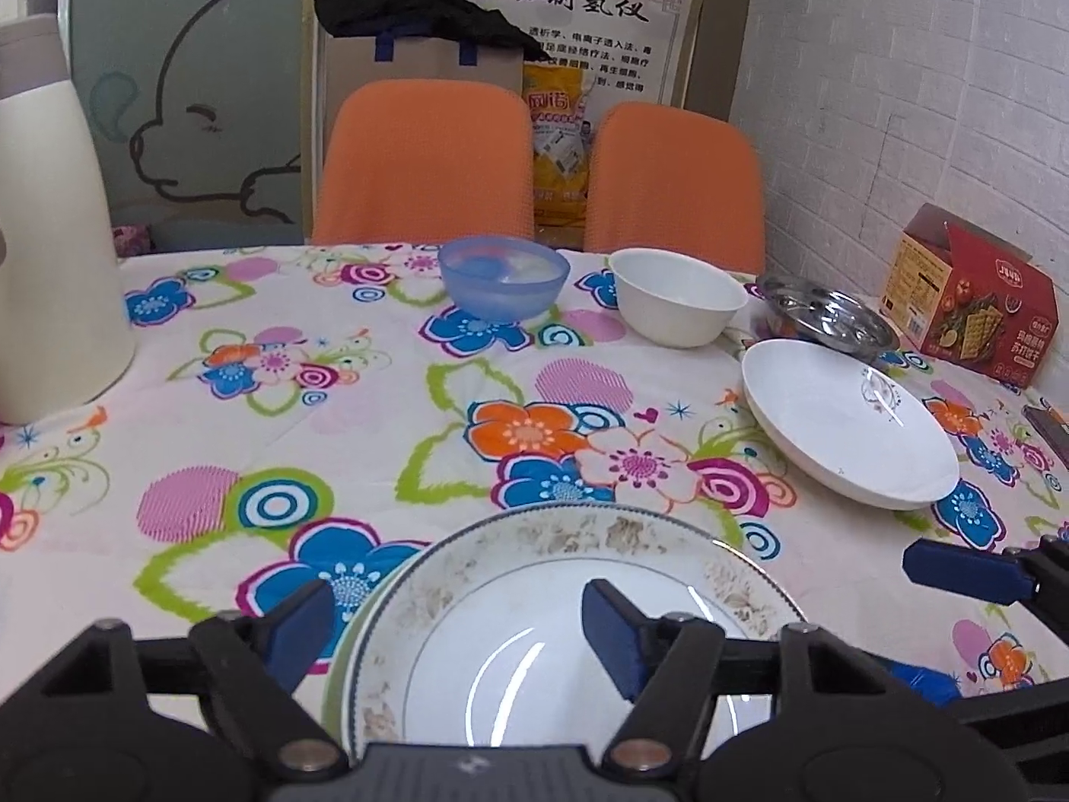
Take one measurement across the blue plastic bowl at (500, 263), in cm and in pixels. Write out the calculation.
Real span ≈ 8.8 cm
Opposite edges: (443, 279), (565, 279)
Span in the image = 565 - 443 = 122 px
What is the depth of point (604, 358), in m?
0.39
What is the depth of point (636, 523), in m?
0.23
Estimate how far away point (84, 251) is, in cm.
27.5
